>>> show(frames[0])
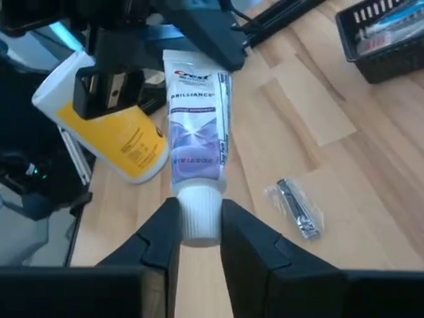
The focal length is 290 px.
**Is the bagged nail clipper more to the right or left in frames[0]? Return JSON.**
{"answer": "right"}

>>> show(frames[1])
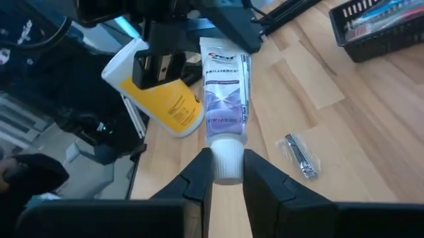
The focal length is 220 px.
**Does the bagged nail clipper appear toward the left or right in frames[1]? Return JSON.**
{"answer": "right"}

